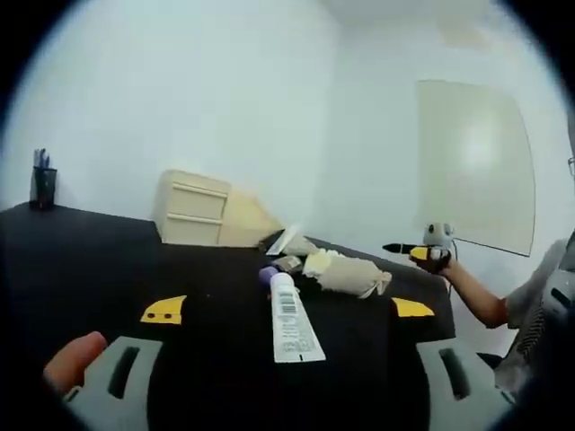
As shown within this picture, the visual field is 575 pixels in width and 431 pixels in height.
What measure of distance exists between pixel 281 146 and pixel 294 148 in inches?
3.08

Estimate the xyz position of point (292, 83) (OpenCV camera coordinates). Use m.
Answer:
(0.003, -0.619, 0.735)

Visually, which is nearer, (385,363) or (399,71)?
(385,363)

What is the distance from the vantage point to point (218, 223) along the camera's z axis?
401 millimetres

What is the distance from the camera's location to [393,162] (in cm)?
71.6

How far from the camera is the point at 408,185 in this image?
66.9 centimetres

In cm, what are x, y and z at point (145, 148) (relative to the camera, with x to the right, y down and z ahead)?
(-41.8, -19.5, 40.2)

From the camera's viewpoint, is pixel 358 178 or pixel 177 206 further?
pixel 358 178

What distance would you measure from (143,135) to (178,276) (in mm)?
451

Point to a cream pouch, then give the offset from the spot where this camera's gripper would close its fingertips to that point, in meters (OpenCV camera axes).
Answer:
(346, 271), offset (0.090, 0.037, 0.162)

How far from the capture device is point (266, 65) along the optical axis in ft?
2.012

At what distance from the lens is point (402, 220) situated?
2.228 feet

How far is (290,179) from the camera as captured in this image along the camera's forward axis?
84.5 centimetres

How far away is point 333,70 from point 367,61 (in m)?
0.228

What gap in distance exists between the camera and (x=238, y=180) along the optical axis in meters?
0.662

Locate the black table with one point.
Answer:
[82,269]

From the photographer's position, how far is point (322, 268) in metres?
0.377

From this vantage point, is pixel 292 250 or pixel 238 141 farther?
pixel 238 141

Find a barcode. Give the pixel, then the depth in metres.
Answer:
(287, 303), 0.176 metres

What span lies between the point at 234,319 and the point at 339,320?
12.2 centimetres
